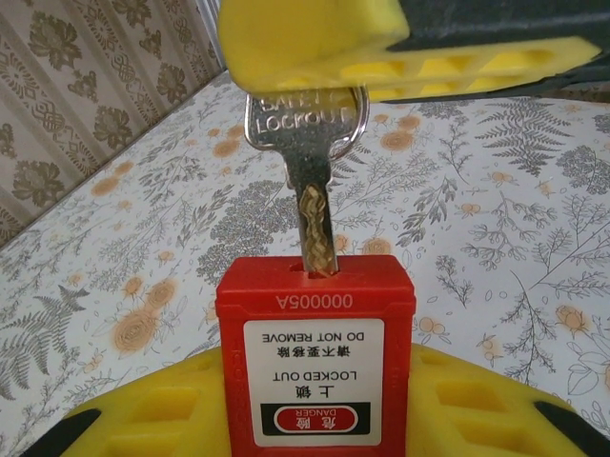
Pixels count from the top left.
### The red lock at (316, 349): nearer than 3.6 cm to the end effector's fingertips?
Yes.

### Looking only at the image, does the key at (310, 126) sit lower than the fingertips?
No.

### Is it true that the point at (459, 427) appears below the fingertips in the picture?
Yes.

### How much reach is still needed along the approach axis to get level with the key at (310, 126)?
Along the tool axis, the key at (310, 126) sits beyond the tool tip by 7 mm.

